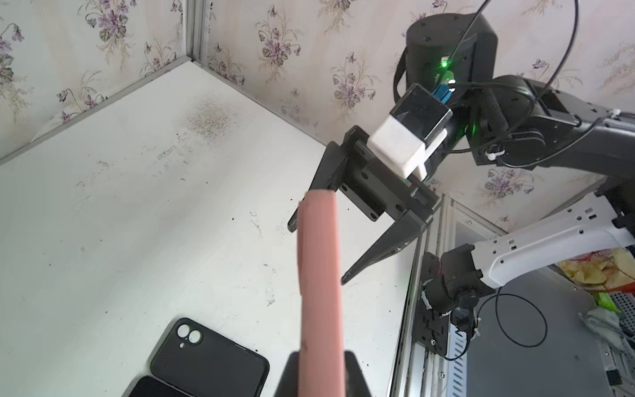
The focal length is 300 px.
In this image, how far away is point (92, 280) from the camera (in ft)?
1.445

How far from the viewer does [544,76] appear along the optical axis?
0.597 metres

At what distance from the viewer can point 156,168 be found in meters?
0.575

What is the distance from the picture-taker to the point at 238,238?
0.555 metres

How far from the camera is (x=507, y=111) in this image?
27.4 centimetres

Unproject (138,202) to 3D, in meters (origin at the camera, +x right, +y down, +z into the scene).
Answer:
(-0.308, 0.006, 0.528)

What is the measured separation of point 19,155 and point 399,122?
628mm

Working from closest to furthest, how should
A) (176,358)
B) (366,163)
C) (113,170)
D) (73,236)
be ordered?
1. (366,163)
2. (176,358)
3. (73,236)
4. (113,170)

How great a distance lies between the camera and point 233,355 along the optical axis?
0.444 meters

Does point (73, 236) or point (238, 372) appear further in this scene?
point (73, 236)

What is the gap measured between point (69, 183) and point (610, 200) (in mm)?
800

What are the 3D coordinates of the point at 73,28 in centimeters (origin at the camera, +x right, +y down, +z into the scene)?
(-42.5, -27.9, 53.6)

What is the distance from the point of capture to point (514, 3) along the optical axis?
547 millimetres

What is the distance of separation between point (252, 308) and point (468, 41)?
1.457 ft

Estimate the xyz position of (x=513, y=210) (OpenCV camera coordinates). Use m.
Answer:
(0.524, 0.029, 0.798)

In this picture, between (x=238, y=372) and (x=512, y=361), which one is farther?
(x=512, y=361)

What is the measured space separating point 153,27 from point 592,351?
1237 millimetres

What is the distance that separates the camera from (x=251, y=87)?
86.3cm

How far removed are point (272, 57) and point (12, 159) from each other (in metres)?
0.549

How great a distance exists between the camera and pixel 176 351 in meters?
0.423

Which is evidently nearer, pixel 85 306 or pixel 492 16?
pixel 85 306

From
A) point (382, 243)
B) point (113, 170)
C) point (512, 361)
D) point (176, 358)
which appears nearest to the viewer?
point (382, 243)

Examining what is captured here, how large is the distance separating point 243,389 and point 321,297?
1.401 feet
